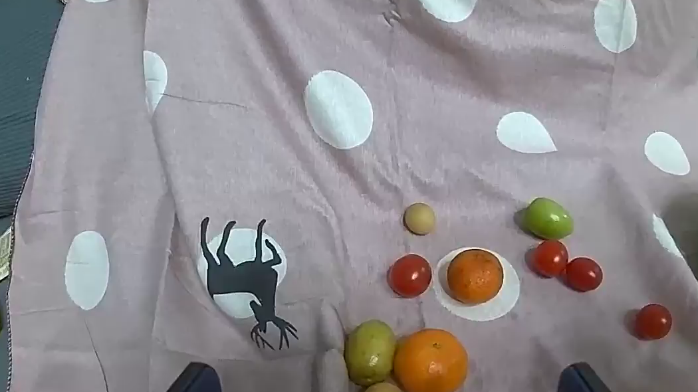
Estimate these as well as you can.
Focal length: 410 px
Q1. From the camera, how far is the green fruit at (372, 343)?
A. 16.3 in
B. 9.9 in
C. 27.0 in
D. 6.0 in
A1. B.

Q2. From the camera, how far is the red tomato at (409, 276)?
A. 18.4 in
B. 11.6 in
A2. B.

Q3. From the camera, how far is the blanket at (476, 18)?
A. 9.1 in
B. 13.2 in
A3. B.

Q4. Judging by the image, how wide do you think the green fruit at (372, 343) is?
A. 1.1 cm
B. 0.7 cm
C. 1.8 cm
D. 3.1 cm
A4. D.

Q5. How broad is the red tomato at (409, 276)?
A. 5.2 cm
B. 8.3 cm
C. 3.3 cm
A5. C.

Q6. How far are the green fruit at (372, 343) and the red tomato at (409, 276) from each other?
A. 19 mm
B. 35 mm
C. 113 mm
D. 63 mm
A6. D.

